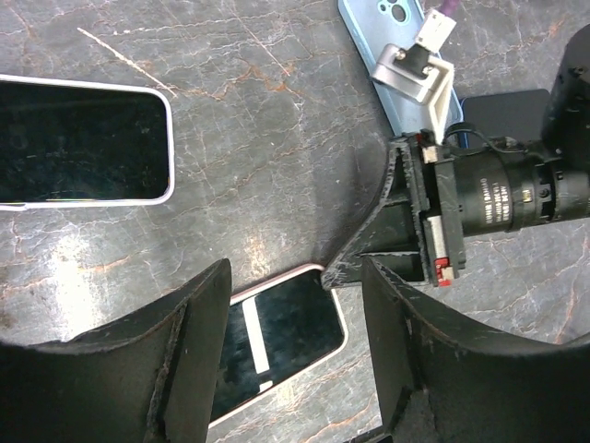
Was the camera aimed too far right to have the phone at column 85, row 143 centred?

Yes

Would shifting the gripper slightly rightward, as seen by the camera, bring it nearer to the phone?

No

